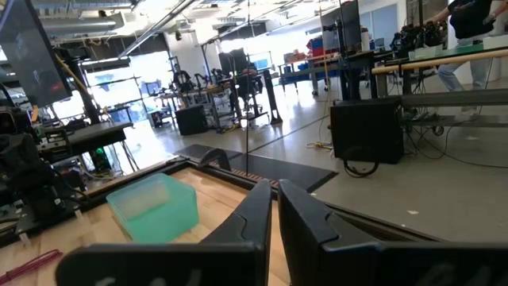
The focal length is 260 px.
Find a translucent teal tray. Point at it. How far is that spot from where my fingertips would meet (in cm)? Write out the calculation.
Where the fingertips would meet: at (277, 188), depth ≈ 10.9 cm
Translucent teal tray: at (154, 217), depth ≈ 43.4 cm
Forward = object depth - fingertip depth = 43.4 - 10.9 = 32.5 cm
Right of the fingertips ≈ -17.6 cm
Down from the fingertips ≈ 10.4 cm
Total distance = √(forward² + right² + down²) = √(32.5² + (-17.6)² + 10.4²) = 38.4 cm
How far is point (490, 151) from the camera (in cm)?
213.7
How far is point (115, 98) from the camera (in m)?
5.07
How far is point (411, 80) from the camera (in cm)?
288.2
